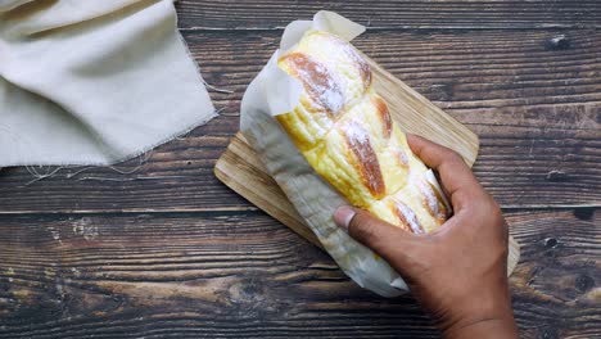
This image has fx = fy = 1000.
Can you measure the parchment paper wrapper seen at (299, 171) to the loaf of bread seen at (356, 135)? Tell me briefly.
Just about 2.9 inches.

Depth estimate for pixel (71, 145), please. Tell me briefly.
Roughly 37.9 inches from the viewpoint.

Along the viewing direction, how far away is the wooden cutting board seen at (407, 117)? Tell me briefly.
Roughly 37.6 inches.

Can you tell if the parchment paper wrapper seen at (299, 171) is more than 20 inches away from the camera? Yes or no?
Yes.

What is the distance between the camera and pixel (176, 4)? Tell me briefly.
Maybe 38.6 inches.

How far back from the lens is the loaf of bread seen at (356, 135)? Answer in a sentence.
I'd say 33.1 inches.

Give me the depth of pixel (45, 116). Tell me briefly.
Maybe 38.0 inches.

